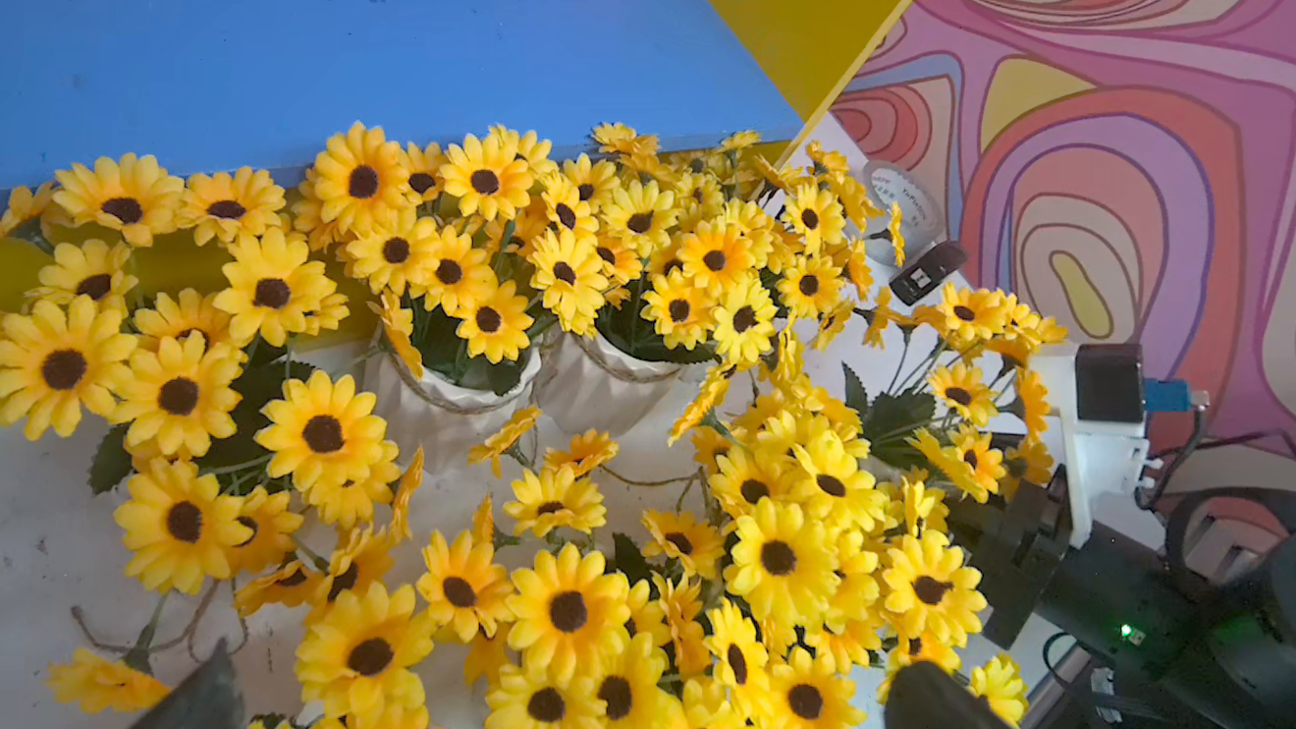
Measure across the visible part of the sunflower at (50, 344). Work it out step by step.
True span ≈ 3.0 cm
Edges: (33, 306), (81, 409)
Span in the image = sqrt((81 - 33)^2 + (409 - 306)^2) = 114 px
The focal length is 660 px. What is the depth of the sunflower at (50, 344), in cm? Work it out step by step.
Distance from the camera = focal length * true span / span in the image = 660 * 3.0 / 114 = 17.4 cm
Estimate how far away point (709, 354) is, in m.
0.379
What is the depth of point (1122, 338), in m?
0.662
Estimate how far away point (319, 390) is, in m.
0.212
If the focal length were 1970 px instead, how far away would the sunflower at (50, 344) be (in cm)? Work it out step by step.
Distance from the camera = focal length * true span / span in the image = 1970 * 3.0 / 114 = 51.8 cm
